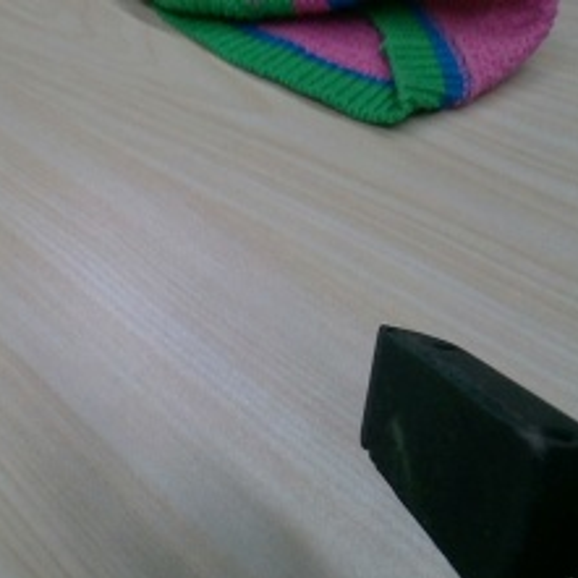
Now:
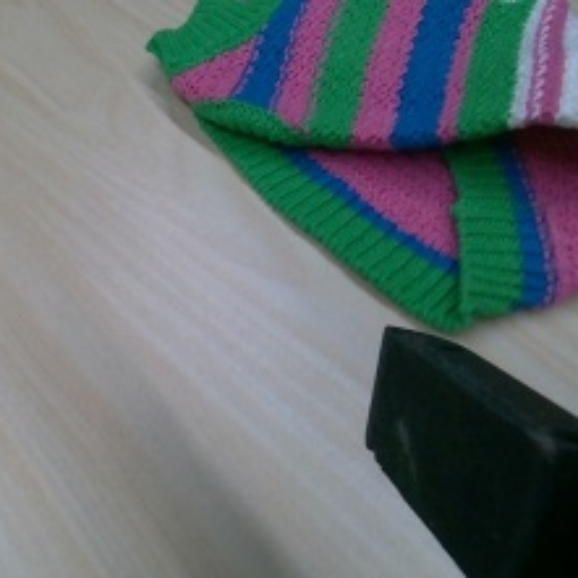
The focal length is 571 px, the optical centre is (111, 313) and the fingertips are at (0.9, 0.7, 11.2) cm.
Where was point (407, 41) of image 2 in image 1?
out of view
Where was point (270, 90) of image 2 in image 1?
out of view
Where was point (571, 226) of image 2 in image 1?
[474, 43]
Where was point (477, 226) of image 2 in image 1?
[402, 51]
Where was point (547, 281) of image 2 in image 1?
[463, 79]
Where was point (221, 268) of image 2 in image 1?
[195, 106]
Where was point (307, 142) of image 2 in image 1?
[257, 11]
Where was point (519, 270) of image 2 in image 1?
[440, 76]
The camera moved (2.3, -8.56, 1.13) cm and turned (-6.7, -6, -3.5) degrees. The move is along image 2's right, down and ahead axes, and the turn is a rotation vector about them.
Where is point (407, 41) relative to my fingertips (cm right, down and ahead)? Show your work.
Match in image 1: out of view, so can't triangulate
Estimated depth ≈ 20.1 cm
Right of the camera = (x − centre x) × depth / focal length = (407 − 111) × 20.1 / 571 = 10.4 cm
Down from the camera = (y − centre y) × depth / focal length = (41 − 313) × 20.1 / 571 = -9.6 cm
Offset = (right, down, depth) − fingertips = (10.4, -9.6, 20.1) − (0.9, 0.7, 11.2) = (9.5, -10.3, 8.9) cm
Between the fingers? no
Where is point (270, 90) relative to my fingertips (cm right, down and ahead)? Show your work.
Match in image 1: out of view, so can't triangulate
Estimated depth ≈ 21.0 cm
Right of the camera = (x − centre x) × depth / focal length = (270 − 111) × 21.0 / 571 = 5.8 cm
Down from the camera = (y − centre y) × depth / focal length = (90 − 313) × 21.0 / 571 = -8.2 cm
Offset = (right, down, depth) − fingertips = (5.8, -8.2, 21.0) − (0.9, 0.7, 11.2) = (4.9, -8.9, 9.8) cm
Between the fingers? no
